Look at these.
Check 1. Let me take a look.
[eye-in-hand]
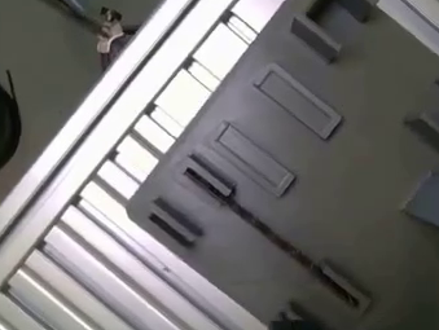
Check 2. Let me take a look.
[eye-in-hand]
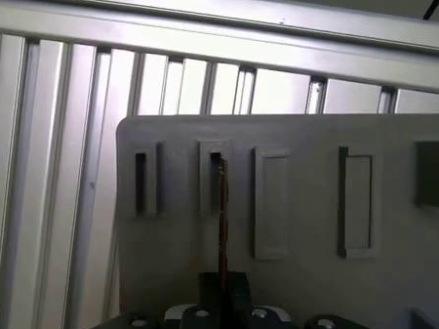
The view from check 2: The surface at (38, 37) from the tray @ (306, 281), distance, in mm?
197 millimetres
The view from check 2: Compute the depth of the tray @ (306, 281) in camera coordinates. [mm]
212 millimetres
